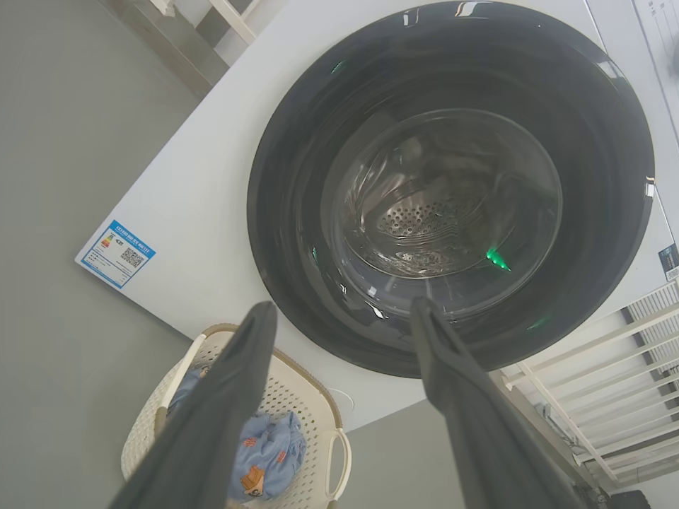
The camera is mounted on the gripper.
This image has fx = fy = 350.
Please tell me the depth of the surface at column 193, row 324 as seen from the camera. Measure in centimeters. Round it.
58 centimeters

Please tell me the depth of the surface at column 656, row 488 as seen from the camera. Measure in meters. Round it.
2.14 meters

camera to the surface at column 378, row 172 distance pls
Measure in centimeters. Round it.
45 centimeters

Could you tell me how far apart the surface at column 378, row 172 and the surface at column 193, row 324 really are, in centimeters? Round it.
39 centimeters

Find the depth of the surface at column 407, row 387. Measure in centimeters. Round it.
64 centimeters

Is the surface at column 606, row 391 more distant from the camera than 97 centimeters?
Yes

